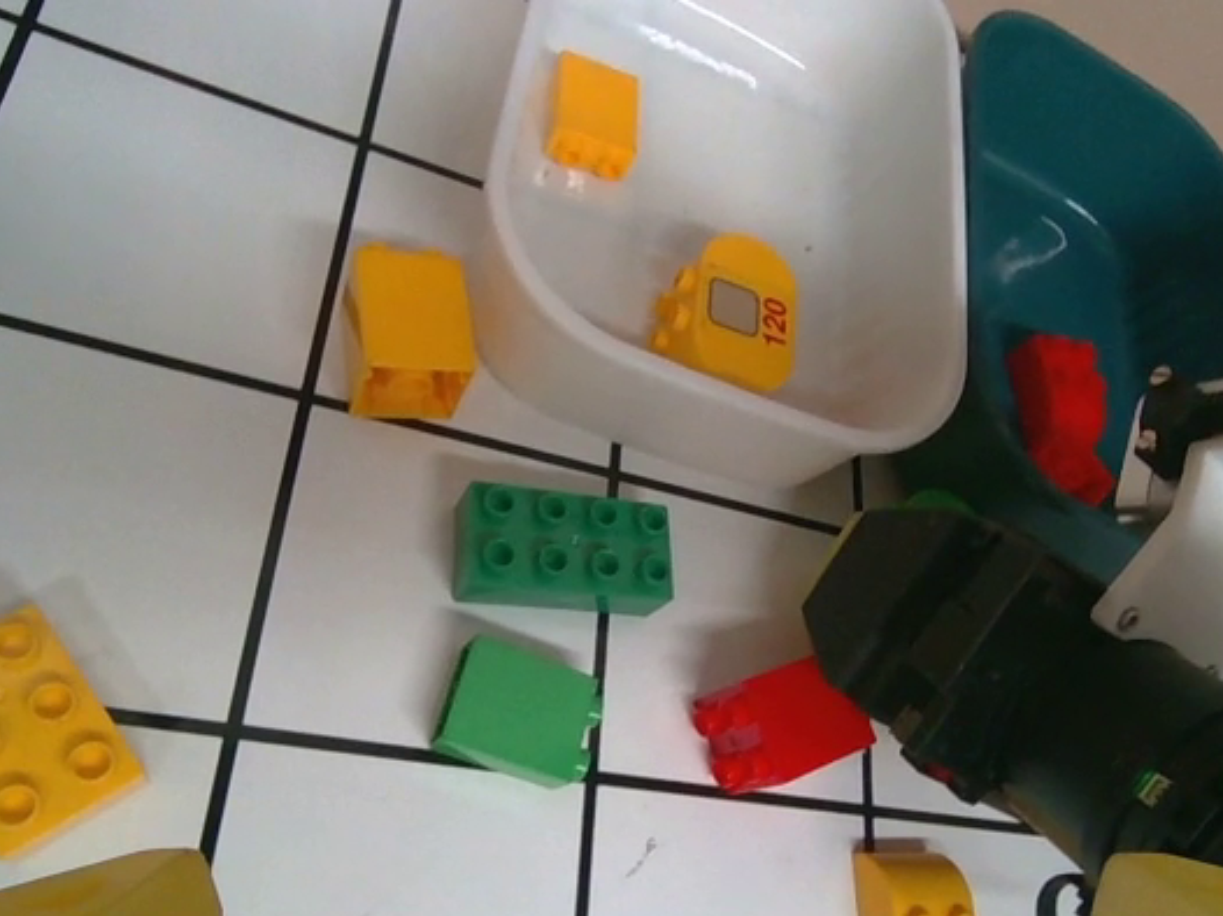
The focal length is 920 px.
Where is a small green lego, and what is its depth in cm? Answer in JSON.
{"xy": [519, 714], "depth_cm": 25.3}
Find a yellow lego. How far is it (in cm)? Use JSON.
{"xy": [3, 710], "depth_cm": 20.1}
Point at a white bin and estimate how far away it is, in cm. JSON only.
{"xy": [798, 117], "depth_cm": 40.3}
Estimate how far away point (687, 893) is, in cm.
27.2
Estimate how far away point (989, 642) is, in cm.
21.9
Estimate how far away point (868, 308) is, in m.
0.355
